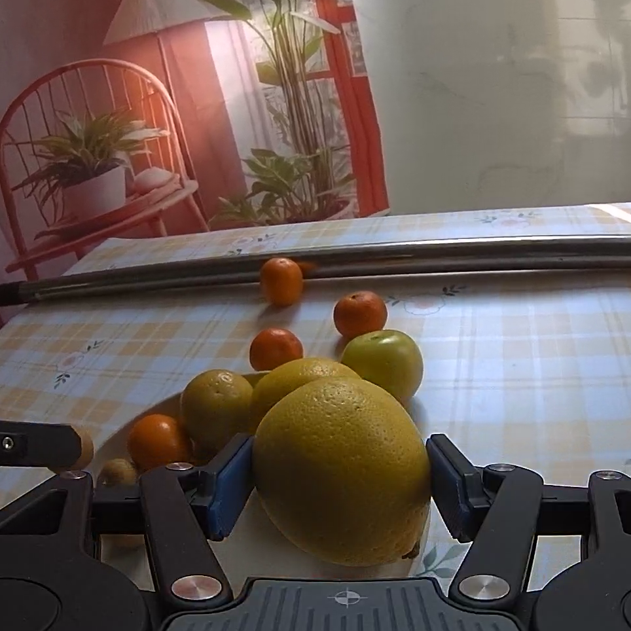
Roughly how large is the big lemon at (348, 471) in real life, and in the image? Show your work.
Actual span: about 4.4 cm
Endpoints: (254, 471), (429, 471)
Span in pixels = 429 - 254 = 175 px
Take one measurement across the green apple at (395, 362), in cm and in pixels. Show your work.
Actual span: about 4.5 cm
Endpoints: (355, 337), (422, 380)
Span in pixels = sqrt((422 - 355)^2 + (380 - 337)^2) = 80 px
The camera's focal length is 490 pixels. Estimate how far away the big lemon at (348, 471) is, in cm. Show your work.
Depth = focal length * actual span / span in pixels = 490 * 4.4 / 175 = 12.3 cm
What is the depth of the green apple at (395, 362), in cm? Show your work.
Depth = focal length * actual span / span in pixels = 490 * 4.5 / 80 = 27.6 cm
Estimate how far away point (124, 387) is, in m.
0.359
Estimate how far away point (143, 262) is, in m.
0.579
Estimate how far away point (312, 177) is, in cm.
116.9
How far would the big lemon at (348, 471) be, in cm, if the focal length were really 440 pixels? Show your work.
Depth = focal length * actual span / span in pixels = 440 * 4.4 / 175 = 11.1 cm
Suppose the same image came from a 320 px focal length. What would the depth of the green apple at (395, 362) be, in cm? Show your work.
Depth = focal length * actual span / span in pixels = 320 * 4.5 / 80 = 18.0 cm
